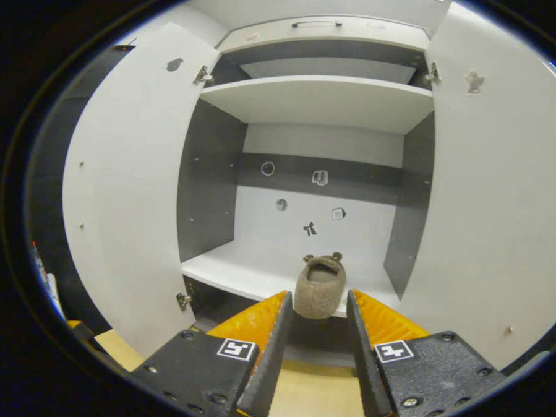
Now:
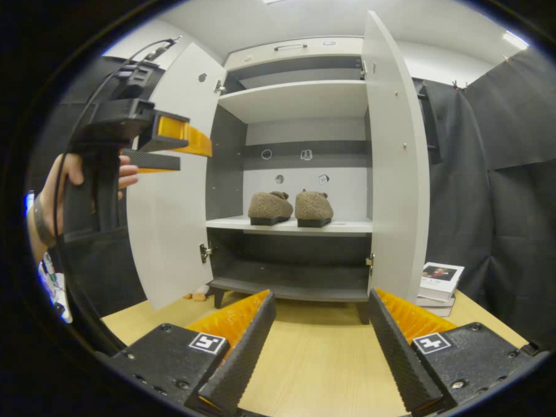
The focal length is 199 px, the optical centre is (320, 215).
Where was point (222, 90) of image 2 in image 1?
[209, 80]
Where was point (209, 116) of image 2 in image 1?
[185, 117]
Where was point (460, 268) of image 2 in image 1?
hidden
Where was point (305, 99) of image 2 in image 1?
[330, 102]
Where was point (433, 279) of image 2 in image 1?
hidden
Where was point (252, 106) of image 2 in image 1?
[255, 102]
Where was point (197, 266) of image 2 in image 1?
[174, 314]
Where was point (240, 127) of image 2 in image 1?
[235, 128]
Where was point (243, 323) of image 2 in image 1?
on the gripper
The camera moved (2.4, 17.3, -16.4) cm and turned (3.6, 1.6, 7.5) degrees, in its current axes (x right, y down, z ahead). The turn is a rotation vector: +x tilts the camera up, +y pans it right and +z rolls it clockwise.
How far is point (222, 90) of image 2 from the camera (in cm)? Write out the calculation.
Match in image 1: (209, 80)
Lens distortion: too large to triangulate
Depth ~ 46.5 cm
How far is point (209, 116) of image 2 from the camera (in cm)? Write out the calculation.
Match in image 1: (185, 117)
Lens distortion: too large to triangulate
Depth ~ 45.5 cm
